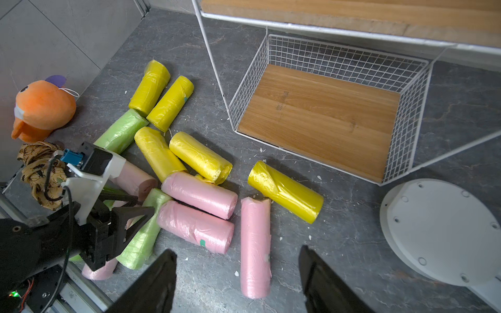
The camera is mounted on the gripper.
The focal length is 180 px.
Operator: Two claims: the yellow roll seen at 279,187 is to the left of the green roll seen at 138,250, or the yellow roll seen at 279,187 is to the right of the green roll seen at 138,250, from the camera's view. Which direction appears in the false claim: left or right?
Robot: left
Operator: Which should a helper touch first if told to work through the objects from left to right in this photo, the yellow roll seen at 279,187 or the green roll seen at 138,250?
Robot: the green roll
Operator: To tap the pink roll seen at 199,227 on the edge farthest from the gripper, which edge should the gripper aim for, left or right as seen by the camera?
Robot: left
